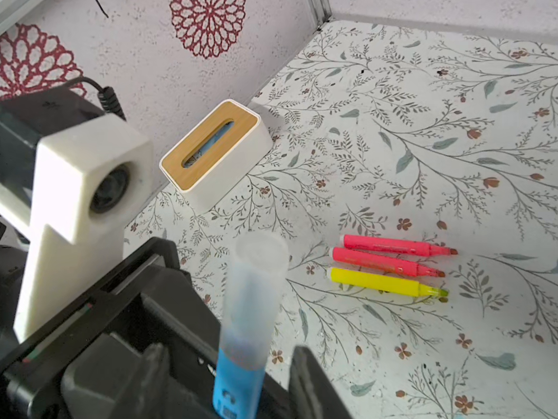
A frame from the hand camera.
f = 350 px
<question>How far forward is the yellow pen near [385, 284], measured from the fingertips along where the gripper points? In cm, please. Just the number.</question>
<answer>22.7</answer>
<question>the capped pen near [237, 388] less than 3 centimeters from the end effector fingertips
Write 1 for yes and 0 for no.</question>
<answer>1</answer>
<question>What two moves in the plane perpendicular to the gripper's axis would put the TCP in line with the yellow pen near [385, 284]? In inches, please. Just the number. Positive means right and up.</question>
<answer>[+6.9, -7.7]</answer>
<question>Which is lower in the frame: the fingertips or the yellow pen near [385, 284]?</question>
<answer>the fingertips</answer>
